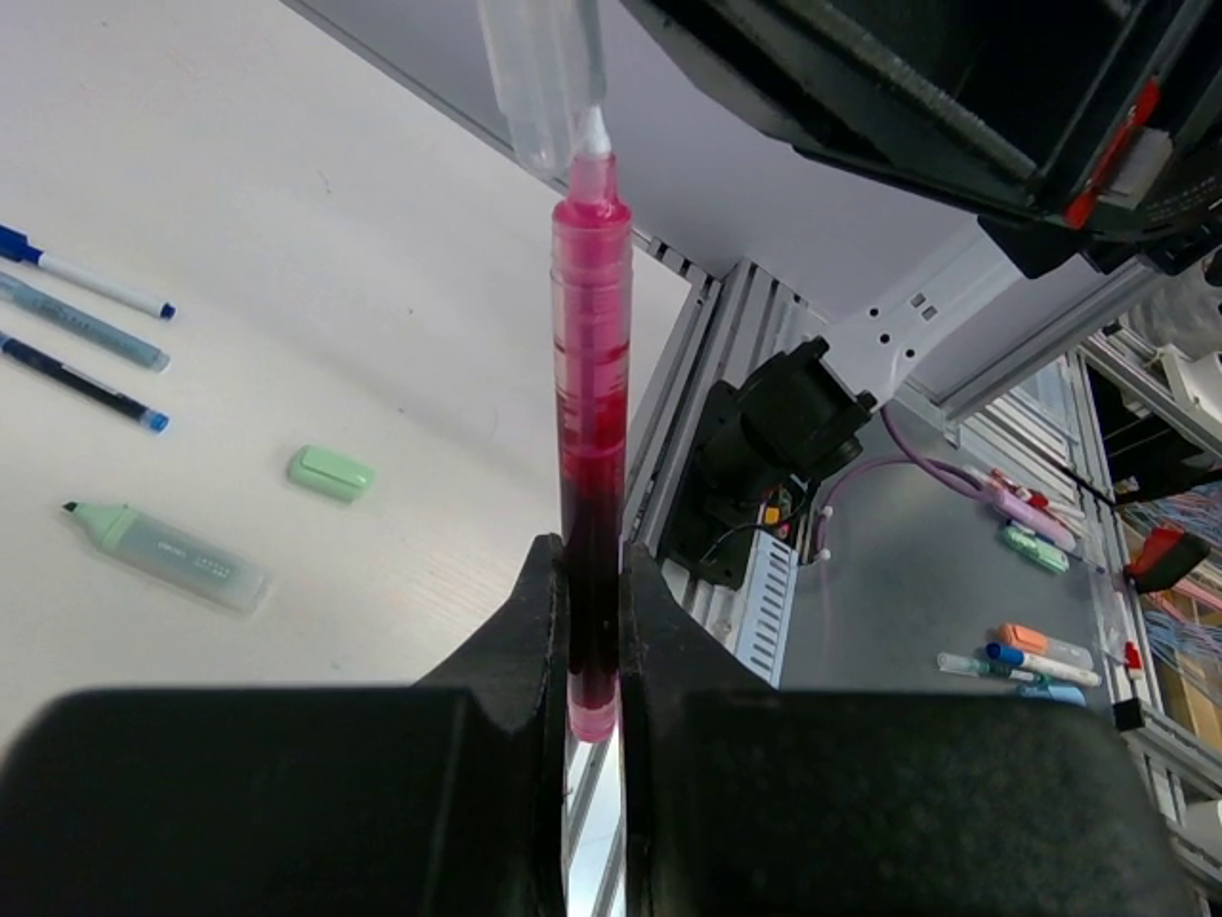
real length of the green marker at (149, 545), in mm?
103 millimeters
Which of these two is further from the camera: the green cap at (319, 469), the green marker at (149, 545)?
The green cap
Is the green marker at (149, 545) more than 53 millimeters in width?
No
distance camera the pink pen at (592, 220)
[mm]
82 millimeters
